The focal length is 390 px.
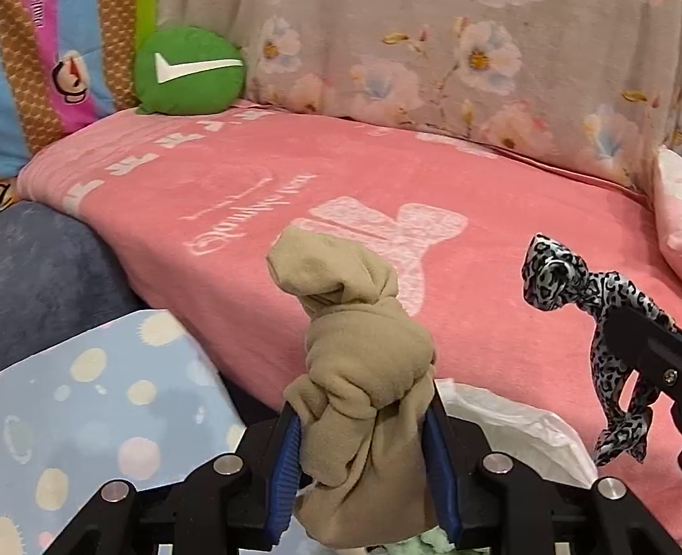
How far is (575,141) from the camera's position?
0.737 metres

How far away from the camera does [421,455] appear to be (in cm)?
10.0

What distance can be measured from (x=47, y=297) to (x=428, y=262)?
2.125 ft

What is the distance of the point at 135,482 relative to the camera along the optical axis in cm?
27.9

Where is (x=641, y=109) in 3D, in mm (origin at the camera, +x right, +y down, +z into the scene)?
(658, -382, 606)

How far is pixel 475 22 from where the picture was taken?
685 millimetres

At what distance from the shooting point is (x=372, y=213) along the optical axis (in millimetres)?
590

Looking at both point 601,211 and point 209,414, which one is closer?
point 209,414

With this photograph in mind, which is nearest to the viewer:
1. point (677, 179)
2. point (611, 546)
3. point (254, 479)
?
point (611, 546)

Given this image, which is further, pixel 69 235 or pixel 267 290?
pixel 69 235

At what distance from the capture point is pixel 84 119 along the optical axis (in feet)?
2.749

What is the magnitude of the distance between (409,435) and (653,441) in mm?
393

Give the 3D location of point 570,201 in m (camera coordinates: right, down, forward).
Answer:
(0.463, -0.160, 0.681)

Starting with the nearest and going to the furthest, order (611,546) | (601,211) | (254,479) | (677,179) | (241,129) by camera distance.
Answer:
(611,546) → (254,479) → (677,179) → (601,211) → (241,129)

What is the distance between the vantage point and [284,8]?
0.851 m

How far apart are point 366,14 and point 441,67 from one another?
0.229m

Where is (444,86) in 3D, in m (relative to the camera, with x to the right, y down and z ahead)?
(0.242, -0.458, 0.826)

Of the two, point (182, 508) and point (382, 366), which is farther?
point (382, 366)

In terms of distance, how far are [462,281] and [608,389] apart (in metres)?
0.358

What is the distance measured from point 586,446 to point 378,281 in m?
0.351

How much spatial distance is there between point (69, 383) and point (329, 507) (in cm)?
40.0

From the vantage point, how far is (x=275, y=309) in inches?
17.39

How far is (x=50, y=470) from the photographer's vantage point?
0.872ft
